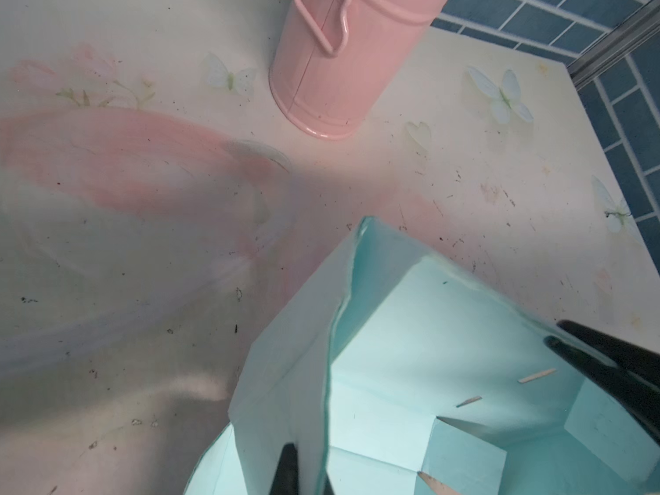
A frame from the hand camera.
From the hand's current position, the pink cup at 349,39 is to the right.
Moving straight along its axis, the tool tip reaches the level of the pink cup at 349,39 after 17.3 cm.
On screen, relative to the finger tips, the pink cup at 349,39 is higher.
